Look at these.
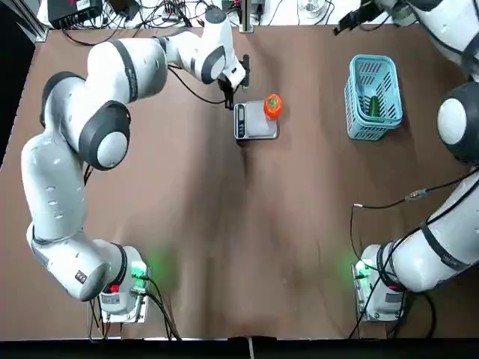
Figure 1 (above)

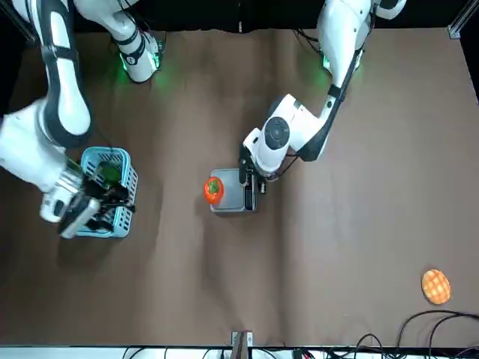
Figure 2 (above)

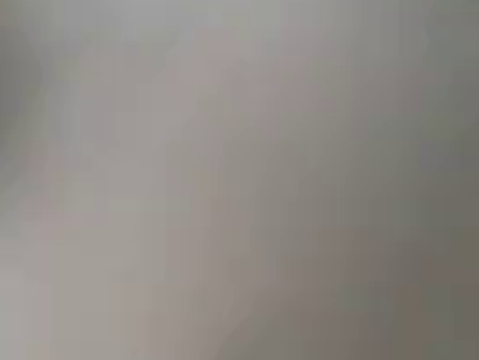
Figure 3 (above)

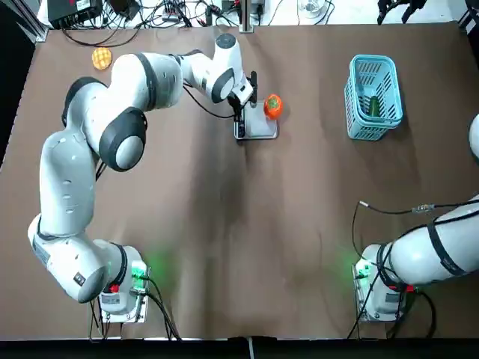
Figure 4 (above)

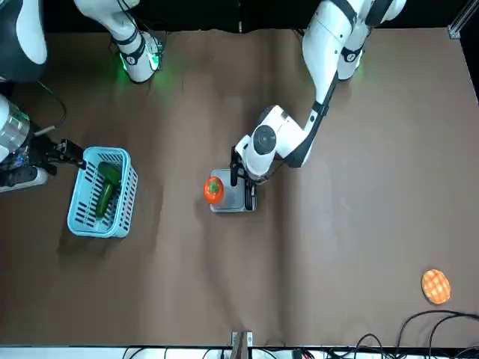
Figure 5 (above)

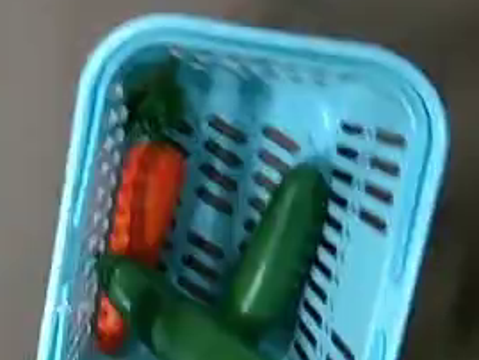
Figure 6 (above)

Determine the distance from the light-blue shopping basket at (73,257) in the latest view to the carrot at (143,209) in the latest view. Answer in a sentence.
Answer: The straight-line distance between the light-blue shopping basket at (73,257) in the latest view and the carrot at (143,209) in the latest view is 4.3 inches.
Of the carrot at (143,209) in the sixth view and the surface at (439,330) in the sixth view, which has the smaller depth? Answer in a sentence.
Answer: The nearer to the camera, of the carrot at (143,209) in the sixth view and the surface at (439,330) in the sixth view, is the carrot at (143,209) in the sixth view.
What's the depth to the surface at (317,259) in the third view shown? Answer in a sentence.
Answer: The distance between the lens and the surface at (317,259) in the third view shown is 16.5 inches.
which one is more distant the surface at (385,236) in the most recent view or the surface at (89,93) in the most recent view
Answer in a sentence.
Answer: Between the surface at (385,236) in the most recent view and the surface at (89,93) in the most recent view, the one lying at greater depth is the surface at (385,236) in the most recent view.
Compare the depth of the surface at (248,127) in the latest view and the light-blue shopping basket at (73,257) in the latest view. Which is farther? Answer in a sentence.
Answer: Of the two, the surface at (248,127) in the latest view and the light-blue shopping basket at (73,257) in the latest view, the farther is the surface at (248,127) in the latest view.
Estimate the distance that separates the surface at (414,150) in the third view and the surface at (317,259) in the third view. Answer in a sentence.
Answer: Going straight from the surface at (414,150) in the third view to the surface at (317,259) in the third view covers 3.4 inches.
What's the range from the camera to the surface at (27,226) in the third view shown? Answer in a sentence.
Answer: The camera sees the surface at (27,226) in the third view shown at a depth of 17.7 inches.
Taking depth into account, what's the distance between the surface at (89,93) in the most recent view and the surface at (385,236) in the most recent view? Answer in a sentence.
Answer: The vector from the surface at (89,93) in the most recent view to the surface at (385,236) in the most recent view has a length of 7.5 inches.
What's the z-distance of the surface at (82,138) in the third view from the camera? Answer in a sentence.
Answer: The surface at (82,138) in the third view lies at roughly 18.2 inches from the camera.
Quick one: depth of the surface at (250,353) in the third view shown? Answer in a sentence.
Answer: The scene depth at the surface at (250,353) in the third view shown is 16.0 inches.
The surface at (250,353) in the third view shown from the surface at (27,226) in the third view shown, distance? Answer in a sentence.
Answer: The direct distance between the surface at (250,353) in the third view shown and the surface at (27,226) in the third view shown works out to 6.6 inches.
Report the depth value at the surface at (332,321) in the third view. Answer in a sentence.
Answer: The camera sees the surface at (332,321) in the third view at a depth of 16.0 inches.
